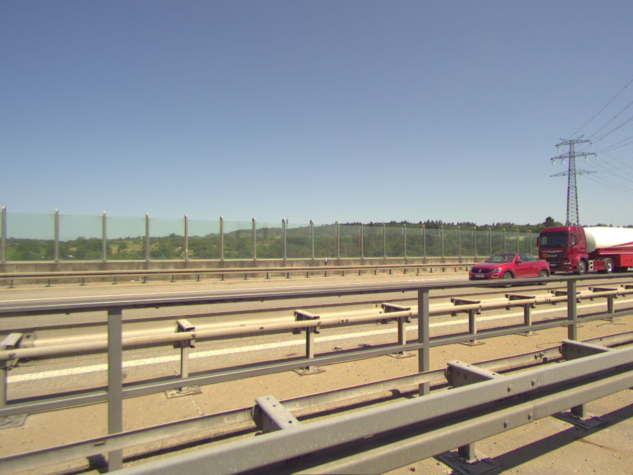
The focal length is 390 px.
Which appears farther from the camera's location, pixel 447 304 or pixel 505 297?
pixel 505 297

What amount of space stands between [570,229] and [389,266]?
12938mm

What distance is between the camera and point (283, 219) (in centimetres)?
2518

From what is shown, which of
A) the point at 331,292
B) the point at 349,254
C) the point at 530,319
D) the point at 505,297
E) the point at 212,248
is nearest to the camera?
the point at 505,297

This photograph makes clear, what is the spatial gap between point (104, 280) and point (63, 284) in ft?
5.96

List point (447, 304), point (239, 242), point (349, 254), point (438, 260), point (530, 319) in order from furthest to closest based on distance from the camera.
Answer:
point (239, 242), point (438, 260), point (349, 254), point (530, 319), point (447, 304)

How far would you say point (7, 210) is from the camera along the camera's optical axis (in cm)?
1881

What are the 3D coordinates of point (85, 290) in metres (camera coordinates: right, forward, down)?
(-9.35, 16.25, 2.07)

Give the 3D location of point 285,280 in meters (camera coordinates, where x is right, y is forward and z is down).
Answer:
(-1.69, 21.17, 2.22)

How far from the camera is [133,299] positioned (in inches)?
490

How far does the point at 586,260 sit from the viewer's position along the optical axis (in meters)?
26.6

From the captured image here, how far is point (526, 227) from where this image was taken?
1476 inches

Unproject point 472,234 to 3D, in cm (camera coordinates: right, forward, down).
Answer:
(1374, 3354, -22)

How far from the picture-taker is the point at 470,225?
111ft

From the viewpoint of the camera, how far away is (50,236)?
19.7 meters

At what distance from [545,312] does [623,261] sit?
27878 mm

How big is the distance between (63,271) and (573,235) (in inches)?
1282

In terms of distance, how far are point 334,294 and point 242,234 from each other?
4499 centimetres

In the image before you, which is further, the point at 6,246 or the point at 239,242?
the point at 239,242

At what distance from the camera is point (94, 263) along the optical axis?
20.2 m

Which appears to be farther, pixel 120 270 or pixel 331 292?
pixel 120 270

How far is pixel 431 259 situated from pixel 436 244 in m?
1.49

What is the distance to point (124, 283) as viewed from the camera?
1924 cm
